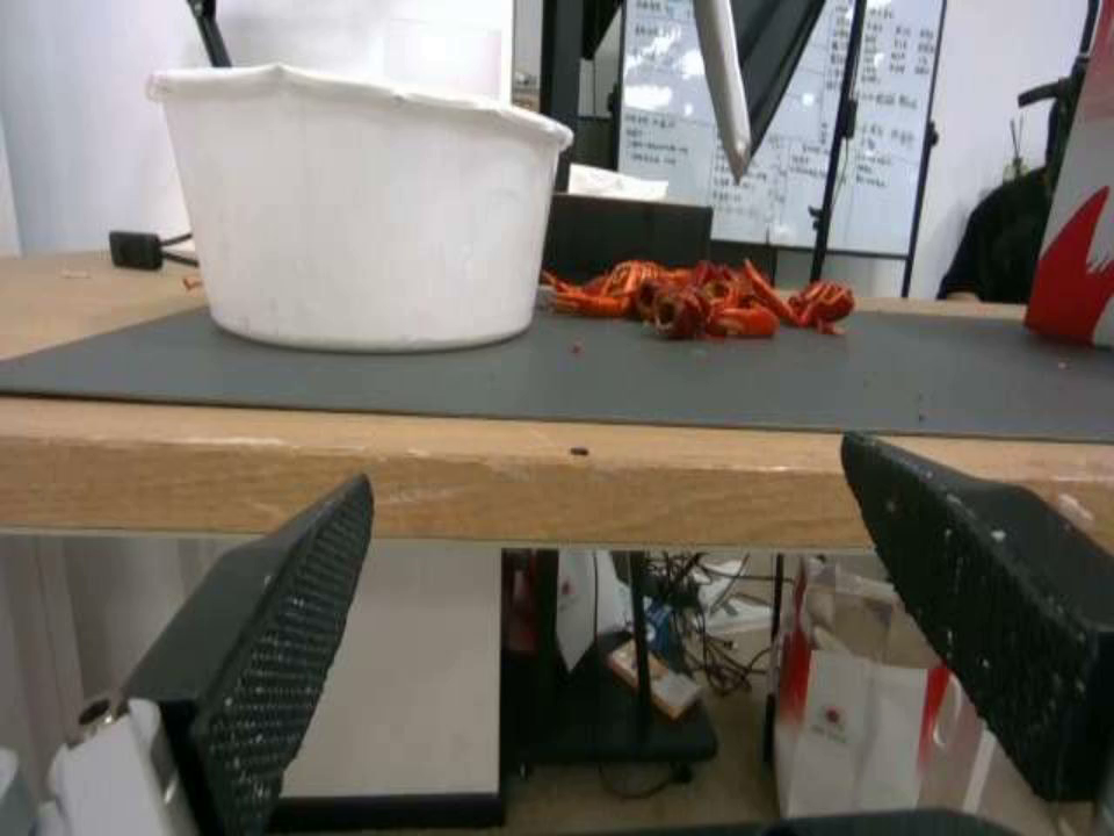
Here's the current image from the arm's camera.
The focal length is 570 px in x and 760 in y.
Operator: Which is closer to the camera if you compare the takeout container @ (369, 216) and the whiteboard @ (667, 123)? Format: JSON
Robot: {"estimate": "takeout container"}
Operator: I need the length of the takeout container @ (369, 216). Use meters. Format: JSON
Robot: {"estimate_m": 0.18}
